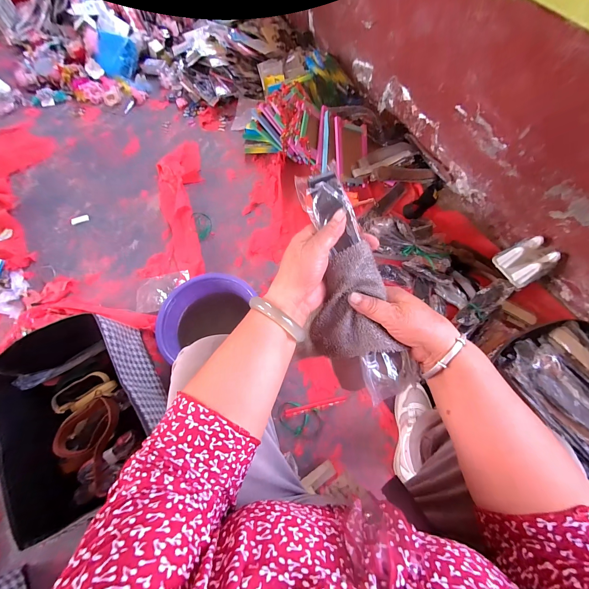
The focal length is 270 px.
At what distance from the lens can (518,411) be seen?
0.265m

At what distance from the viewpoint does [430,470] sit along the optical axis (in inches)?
14.64

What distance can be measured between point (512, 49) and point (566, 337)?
74.6 centimetres

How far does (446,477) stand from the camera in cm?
35.0

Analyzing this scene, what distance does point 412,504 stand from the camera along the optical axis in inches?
14.19

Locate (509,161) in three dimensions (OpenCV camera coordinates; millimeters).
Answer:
(655, -405, 836)

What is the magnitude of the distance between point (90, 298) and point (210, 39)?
3.933 feet

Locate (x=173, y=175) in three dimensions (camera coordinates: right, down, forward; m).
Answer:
(-0.484, -0.478, 1.098)

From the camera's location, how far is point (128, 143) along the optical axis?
121.4 centimetres

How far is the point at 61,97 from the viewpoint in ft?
4.331

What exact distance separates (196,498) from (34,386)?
79.2 cm

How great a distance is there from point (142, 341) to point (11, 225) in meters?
0.754

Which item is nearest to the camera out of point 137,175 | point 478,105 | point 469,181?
point 478,105

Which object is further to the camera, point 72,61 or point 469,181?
point 72,61

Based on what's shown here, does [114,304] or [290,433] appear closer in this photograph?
[290,433]

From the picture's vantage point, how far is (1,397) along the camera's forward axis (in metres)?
0.645

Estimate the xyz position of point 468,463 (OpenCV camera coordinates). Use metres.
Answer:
(0.177, 0.172, 0.279)

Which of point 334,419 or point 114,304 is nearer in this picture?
point 334,419

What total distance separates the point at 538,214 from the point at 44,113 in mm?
2065

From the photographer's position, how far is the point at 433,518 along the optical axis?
338 mm

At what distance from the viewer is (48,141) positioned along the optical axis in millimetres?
1223

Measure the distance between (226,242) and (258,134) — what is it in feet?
1.605

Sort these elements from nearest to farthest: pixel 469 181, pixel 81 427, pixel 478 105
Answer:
pixel 81 427, pixel 478 105, pixel 469 181
